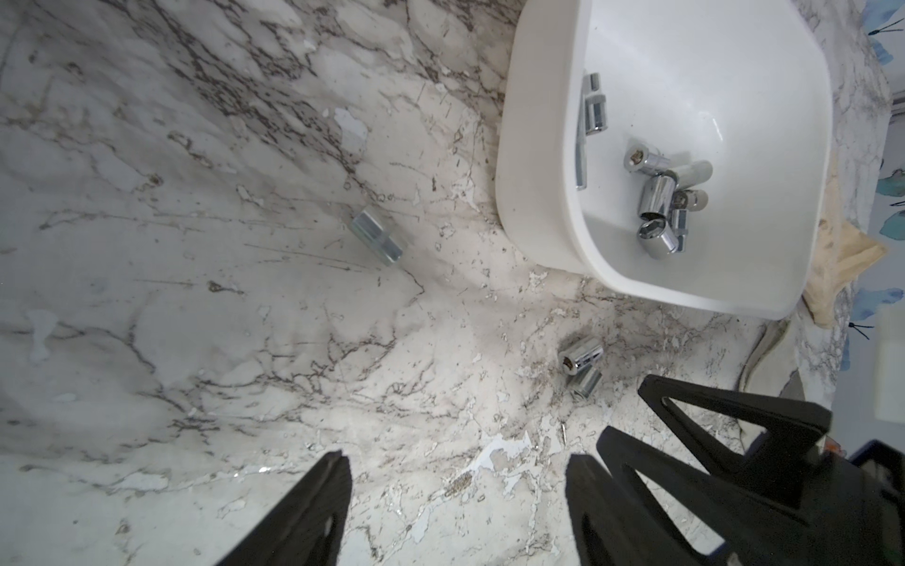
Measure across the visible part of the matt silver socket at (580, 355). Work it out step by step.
Actual span ≈ 3.0 cm
Edges: (561, 367), (601, 344)
Apparent span = sqrt((601 - 561)^2 + (367 - 344)^2) = 46 px
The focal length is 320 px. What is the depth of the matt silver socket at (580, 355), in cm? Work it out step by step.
Depth = focal length * actual span / apparent span = 320 * 3.0 / 46 = 20.9 cm
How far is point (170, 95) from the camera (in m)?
0.111
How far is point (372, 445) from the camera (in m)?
0.156
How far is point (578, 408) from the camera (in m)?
0.223
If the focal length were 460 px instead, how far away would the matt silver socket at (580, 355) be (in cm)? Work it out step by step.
Depth = focal length * actual span / apparent span = 460 * 3.0 / 46 = 30.0 cm
